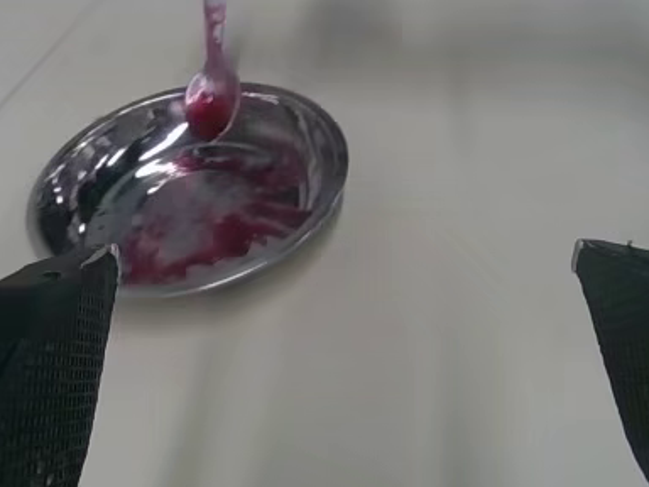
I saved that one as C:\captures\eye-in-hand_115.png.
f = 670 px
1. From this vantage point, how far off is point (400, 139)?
~320 millimeters
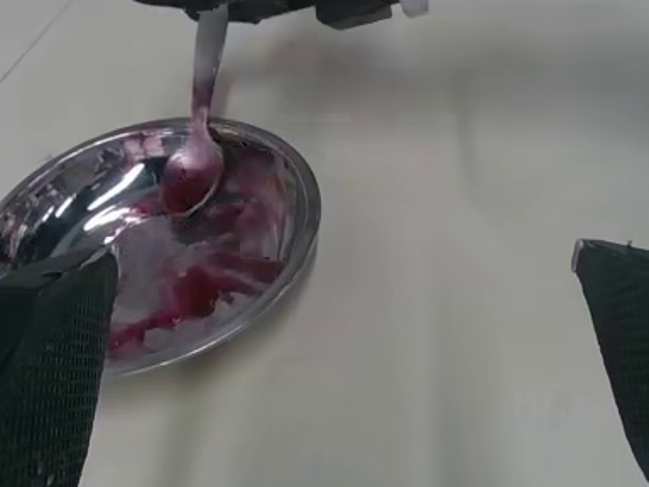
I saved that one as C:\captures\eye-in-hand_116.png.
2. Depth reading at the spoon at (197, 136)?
~295 millimeters
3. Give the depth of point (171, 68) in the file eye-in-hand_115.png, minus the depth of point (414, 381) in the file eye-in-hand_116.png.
175 millimeters
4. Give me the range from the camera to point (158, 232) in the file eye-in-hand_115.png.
~292 millimeters
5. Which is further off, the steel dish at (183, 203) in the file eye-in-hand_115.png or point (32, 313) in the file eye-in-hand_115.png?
the steel dish at (183, 203) in the file eye-in-hand_115.png
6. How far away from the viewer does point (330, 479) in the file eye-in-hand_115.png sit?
~209 millimeters
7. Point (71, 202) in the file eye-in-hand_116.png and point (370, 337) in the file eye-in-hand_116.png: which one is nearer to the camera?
point (370, 337) in the file eye-in-hand_116.png
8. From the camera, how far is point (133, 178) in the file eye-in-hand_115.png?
~316 millimeters
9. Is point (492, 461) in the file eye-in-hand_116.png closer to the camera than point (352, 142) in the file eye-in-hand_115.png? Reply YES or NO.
YES
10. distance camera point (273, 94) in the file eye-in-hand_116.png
~350 millimeters
